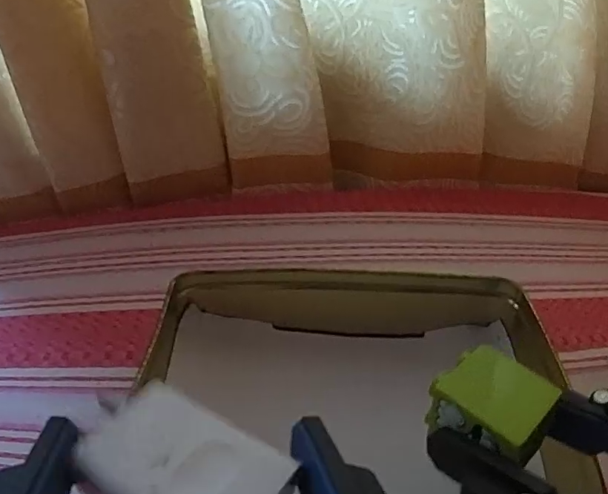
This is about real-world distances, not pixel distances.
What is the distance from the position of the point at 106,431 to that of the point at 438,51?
0.381 meters

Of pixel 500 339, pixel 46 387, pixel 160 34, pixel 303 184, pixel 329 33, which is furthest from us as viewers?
pixel 303 184

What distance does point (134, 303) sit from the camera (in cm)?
29.1

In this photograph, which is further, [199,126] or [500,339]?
[199,126]

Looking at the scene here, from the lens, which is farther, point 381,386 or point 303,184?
point 303,184

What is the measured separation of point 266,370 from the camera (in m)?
0.232

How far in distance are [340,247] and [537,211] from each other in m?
0.234

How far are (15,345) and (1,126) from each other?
0.199 m

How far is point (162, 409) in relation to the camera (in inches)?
4.04

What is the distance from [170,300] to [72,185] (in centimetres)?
22.4

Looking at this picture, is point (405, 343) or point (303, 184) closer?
point (405, 343)

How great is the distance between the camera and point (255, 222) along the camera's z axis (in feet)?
1.257

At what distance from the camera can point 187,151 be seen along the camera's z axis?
1.241ft

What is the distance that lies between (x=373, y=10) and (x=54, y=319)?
355 millimetres

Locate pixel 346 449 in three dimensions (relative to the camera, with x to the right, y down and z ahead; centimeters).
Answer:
(2.4, 9.3, 19.9)

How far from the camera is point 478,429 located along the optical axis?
13.3 cm

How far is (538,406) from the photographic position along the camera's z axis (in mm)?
130

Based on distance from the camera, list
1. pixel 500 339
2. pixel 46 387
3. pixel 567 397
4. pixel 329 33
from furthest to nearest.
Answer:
1. pixel 329 33
2. pixel 500 339
3. pixel 46 387
4. pixel 567 397

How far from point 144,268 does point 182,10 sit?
0.665 feet

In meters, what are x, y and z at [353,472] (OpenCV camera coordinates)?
(0.013, 0.048, 0.091)

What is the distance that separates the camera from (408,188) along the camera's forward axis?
1.458 ft

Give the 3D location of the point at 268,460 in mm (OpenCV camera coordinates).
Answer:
(-7, 49, 97)

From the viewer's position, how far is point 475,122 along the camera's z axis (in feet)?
1.352
